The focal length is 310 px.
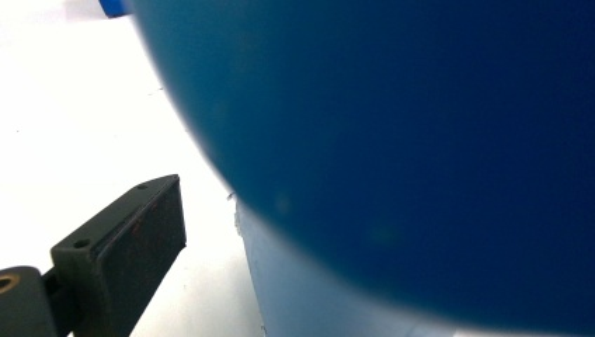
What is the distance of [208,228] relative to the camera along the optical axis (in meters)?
0.176

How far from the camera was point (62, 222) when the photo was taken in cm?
18.0

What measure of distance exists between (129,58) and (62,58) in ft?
0.233

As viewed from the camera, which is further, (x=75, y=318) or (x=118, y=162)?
(x=118, y=162)

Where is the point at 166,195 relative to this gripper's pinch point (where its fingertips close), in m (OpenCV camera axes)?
(-0.046, 0.001, -0.025)

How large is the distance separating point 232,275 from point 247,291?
12mm

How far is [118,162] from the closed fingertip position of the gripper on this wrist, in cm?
16.6

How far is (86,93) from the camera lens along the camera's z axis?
26.7cm

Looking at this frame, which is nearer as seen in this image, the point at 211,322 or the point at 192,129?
the point at 211,322

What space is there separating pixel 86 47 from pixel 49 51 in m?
0.036

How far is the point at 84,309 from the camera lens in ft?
0.206

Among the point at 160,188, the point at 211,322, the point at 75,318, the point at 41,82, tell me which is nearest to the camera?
the point at 75,318

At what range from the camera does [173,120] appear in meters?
0.241

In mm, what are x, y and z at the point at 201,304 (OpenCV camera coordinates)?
(-47, 66, 148)

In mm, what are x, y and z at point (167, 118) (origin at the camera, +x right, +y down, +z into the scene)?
(-103, -39, 242)

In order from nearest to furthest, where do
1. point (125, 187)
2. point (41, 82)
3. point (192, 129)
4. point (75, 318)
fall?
point (75, 318), point (125, 187), point (192, 129), point (41, 82)

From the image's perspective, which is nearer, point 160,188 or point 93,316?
point 93,316

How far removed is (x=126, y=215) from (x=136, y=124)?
0.192m

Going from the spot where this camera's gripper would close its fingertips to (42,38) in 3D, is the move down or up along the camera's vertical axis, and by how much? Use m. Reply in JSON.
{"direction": "up", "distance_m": 0.152}

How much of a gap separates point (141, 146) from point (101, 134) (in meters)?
0.038

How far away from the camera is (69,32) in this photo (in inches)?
13.70

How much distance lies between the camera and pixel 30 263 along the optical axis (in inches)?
6.42

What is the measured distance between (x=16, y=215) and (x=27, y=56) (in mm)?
221

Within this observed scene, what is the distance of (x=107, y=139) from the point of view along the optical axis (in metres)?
0.227

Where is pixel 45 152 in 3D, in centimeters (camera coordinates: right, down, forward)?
(-18.2, -1.1, 21.9)

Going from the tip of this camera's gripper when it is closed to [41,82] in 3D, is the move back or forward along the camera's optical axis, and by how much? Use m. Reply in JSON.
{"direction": "forward", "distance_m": 0.169}

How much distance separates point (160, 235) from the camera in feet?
0.279
